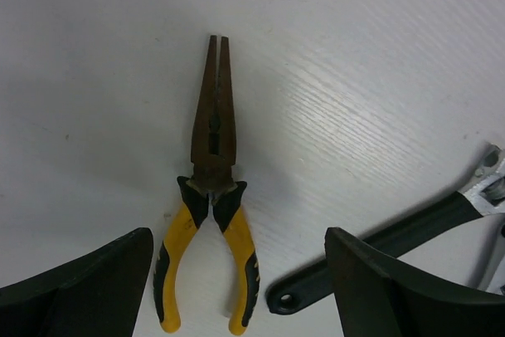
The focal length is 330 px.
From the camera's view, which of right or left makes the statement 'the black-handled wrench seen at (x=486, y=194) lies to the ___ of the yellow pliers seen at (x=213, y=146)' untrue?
Left
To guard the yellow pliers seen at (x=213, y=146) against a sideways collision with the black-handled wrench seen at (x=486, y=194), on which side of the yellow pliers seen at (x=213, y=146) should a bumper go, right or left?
Right
